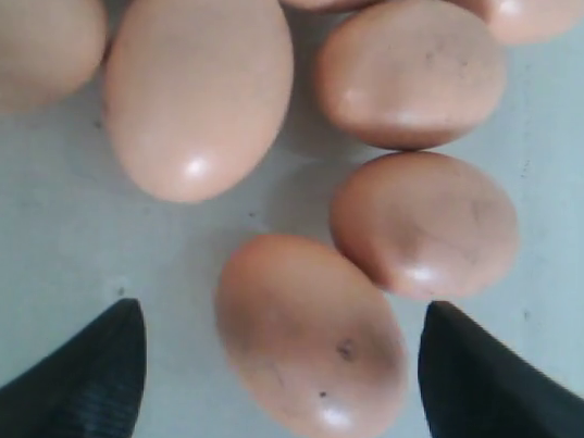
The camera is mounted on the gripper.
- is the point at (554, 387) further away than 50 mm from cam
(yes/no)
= Yes.
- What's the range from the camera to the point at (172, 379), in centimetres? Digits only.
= 15.6
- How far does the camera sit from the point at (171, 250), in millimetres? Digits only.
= 155
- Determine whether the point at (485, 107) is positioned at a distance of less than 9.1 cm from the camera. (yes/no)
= No.
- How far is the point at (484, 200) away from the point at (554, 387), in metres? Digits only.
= 0.068
